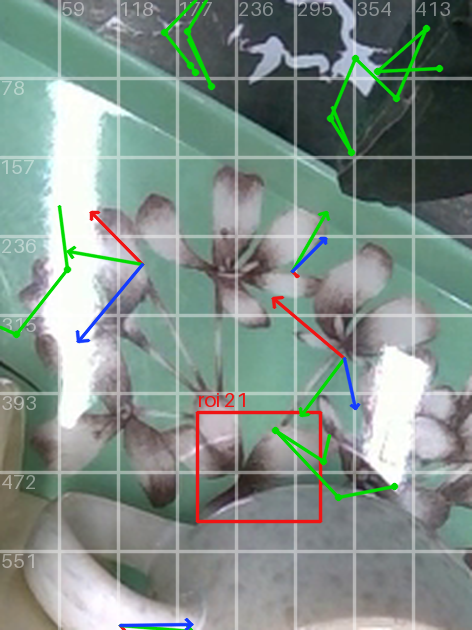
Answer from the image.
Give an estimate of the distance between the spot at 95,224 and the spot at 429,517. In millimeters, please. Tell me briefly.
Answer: Just about 129 mm.
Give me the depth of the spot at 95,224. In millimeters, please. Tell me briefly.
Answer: Depth: 263 mm.
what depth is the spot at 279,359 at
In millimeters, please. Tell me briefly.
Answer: I'd estimate 272 mm.
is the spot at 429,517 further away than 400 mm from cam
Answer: no
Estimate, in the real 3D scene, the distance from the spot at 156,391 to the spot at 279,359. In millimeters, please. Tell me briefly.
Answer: About 36 mm.
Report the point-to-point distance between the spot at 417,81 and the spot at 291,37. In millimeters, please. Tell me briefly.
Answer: Roughly 165 mm.
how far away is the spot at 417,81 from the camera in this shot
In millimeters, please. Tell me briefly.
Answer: The spot at 417,81 sits about 109 mm away.
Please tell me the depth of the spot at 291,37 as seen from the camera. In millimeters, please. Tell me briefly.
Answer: Roughly 267 mm from the viewpoint.
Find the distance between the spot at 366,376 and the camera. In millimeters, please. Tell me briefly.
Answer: Its depth is about 275 mm.
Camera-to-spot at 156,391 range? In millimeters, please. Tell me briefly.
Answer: The camera is 269 mm from the spot at 156,391.
